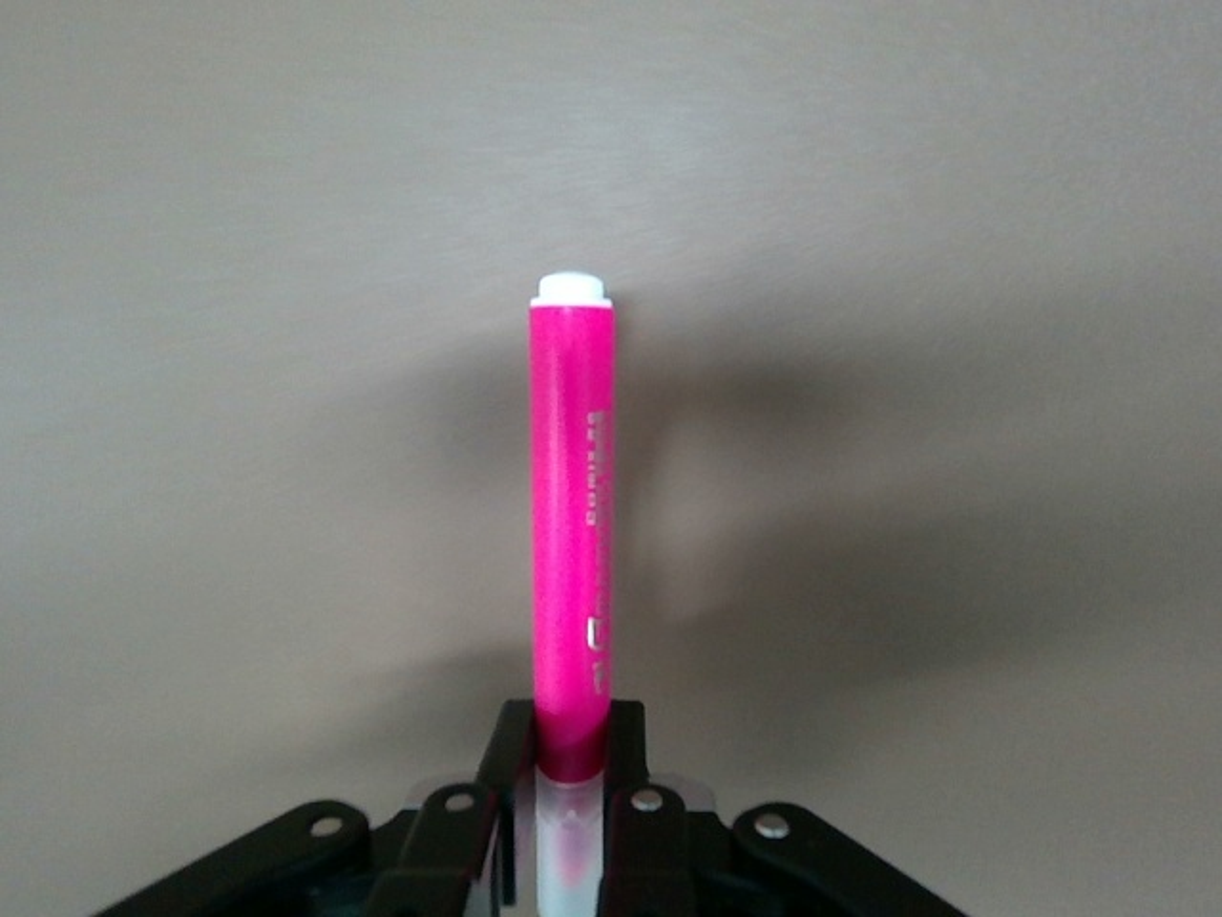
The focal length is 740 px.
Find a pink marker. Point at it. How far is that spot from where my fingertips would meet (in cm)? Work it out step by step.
Where the fingertips would meet: pixel (570, 746), depth: about 16.4 cm
Pink marker: pixel (569, 310), depth: about 12.2 cm
Ahead = object depth - fingertip depth = 12.2 - 16.4 = -4.2 cm
Right of the fingertips: about 0.3 cm
Down from the fingertips: about -8.8 cm
Distance = sqrt(ahead^2 + right^2 + down^2) = sqrt((-4.2)^2 + 0.3^2 + (-8.8)^2) = 9.8 cm
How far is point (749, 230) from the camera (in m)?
0.16
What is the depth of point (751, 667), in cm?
18.4
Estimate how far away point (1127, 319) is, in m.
0.16
